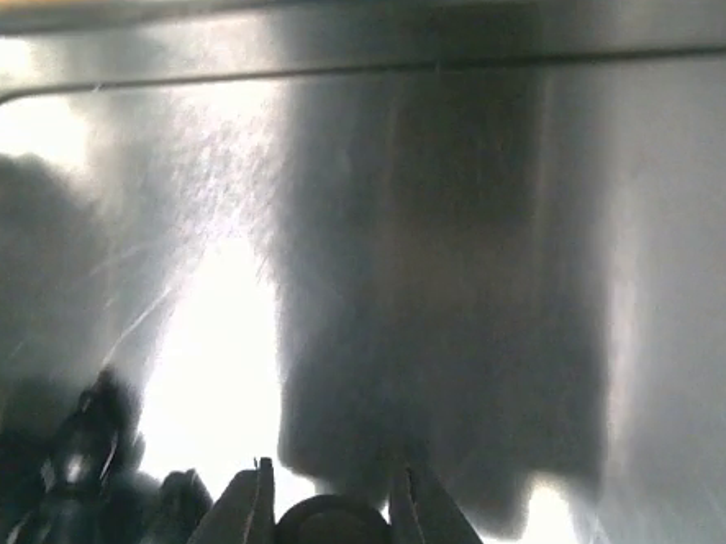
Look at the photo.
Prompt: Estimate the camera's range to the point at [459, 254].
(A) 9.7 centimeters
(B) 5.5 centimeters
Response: (A)

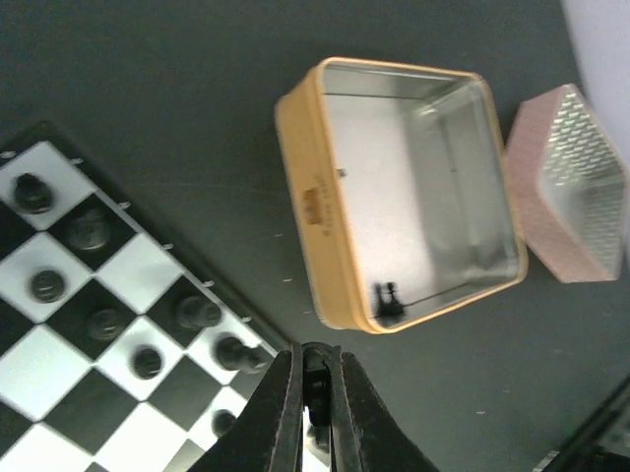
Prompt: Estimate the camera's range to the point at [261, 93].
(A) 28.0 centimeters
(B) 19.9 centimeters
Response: (A)

